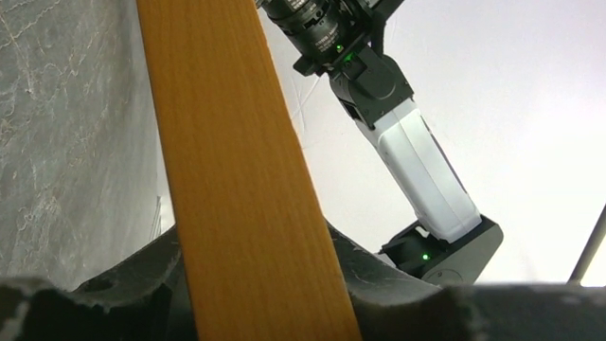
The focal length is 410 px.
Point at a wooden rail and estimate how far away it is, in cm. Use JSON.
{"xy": [248, 159], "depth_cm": 6.7}
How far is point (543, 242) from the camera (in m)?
0.866
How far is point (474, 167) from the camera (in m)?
0.781
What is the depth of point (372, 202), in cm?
78.8
